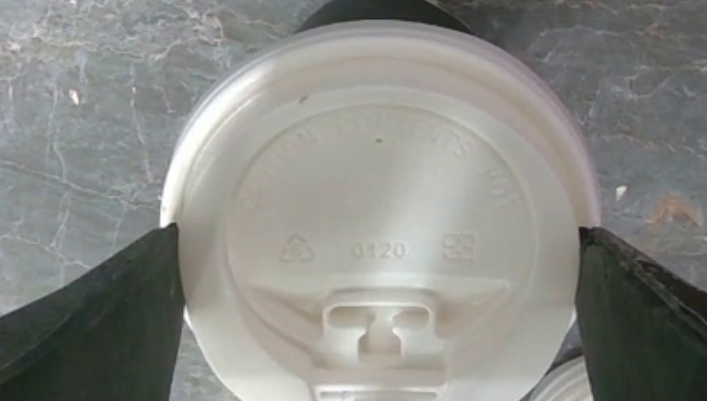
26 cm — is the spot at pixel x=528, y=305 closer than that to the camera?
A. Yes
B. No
A

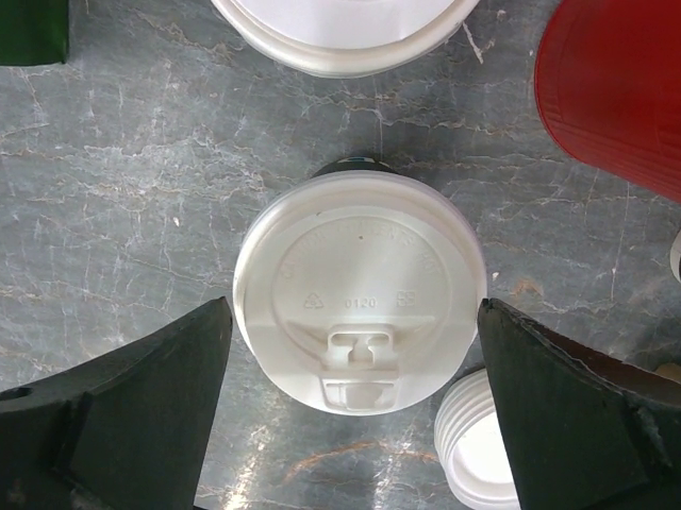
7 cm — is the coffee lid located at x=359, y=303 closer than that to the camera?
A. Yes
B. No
B

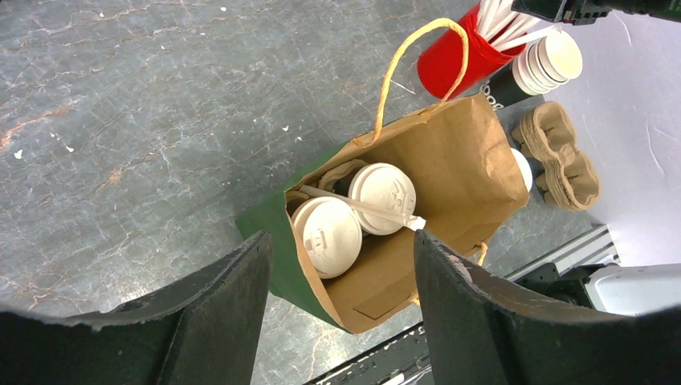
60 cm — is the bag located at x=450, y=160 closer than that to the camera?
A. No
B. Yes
B

